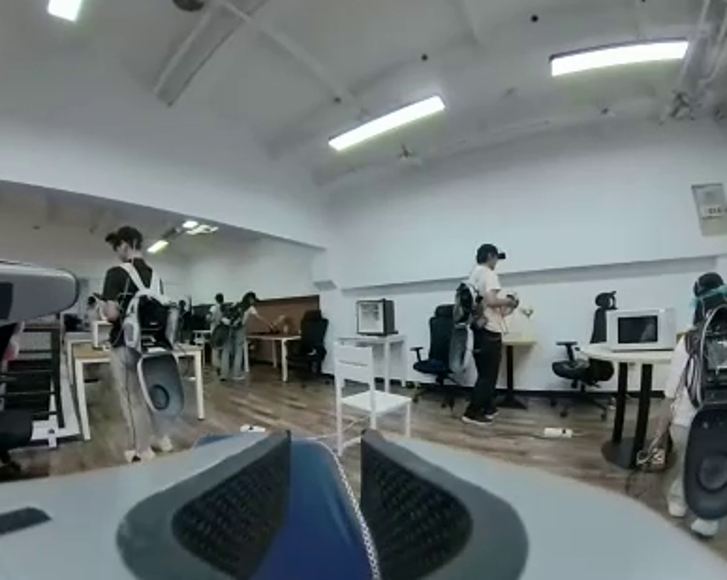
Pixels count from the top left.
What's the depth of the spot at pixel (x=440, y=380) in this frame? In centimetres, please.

Estimated at 316.8cm.

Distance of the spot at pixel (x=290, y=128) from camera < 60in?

No

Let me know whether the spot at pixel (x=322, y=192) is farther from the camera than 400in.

No

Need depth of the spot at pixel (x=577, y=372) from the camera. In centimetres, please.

It's about 232.8cm away.

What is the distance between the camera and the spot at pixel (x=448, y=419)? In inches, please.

Around 98.5in.

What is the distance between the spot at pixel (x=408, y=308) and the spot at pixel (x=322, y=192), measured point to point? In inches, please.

Roughly 86.2in in a straight line.

